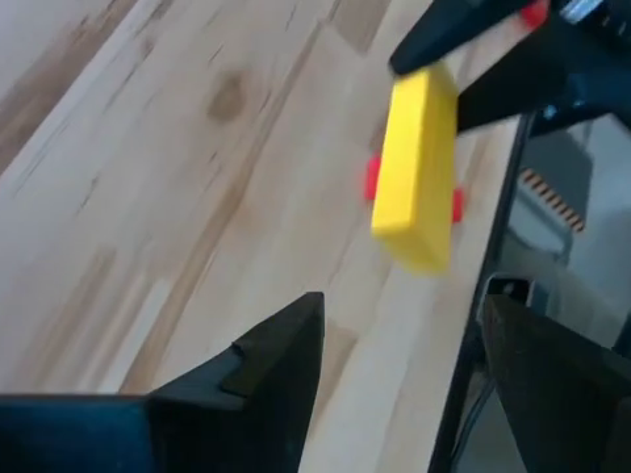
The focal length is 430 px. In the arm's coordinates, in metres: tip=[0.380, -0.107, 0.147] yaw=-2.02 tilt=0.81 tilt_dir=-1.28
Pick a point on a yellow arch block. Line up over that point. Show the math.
Yellow arch block: pixel (412, 212)
Going straight down, the gripper lands at: (212, 312)
Offset right in the image ≈ 0.008 m
Offset up in the image ≈ 0.029 m
Image right, in the arm's axes = (cos(yaw), sin(yaw)) = (cos(-2.02), sin(-2.02)) = (-0.434, -0.901)
Image up, in the arm's axes = (-sin(yaw), cos(yaw)) = (0.901, -0.434)
Move = offset right × image right + offset up × image up = 0.008 × (-0.434, -0.901) + 0.029 × (0.901, -0.434) = (0.023, -0.020) m
New position = tip + move = (0.380, -0.107) + (0.023, -0.020) = (0.403, -0.127) m
Distance to move = √(0.023² + (-0.020)²) = 0.030 m
Lined up to begin with (within 0.02 m)? 0.030 ≥ 0.02, so no
